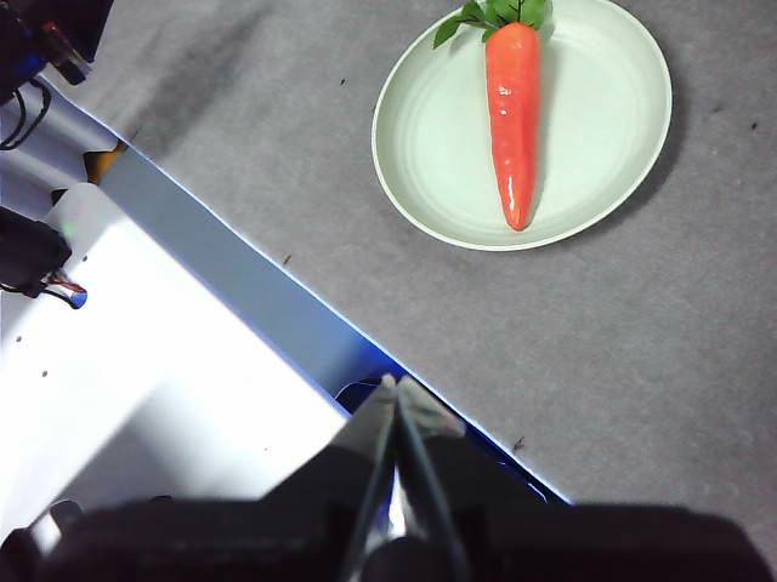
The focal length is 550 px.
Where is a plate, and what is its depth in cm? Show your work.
Location: (595, 133)
Edges: (371, 141), (670, 112)
Size in pixels = √((670 - 371)² + (141 - 112)²) = 300 px
Actual size ≈ 20.0 cm
Depth = focal length · actual size / size in pixels = 550 · 20.0 / 300 = 36.7 cm
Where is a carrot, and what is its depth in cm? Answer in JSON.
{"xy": [512, 115], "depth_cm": 36.4}
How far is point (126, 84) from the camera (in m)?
0.540
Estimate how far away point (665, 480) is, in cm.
30.7
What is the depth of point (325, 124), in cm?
45.1
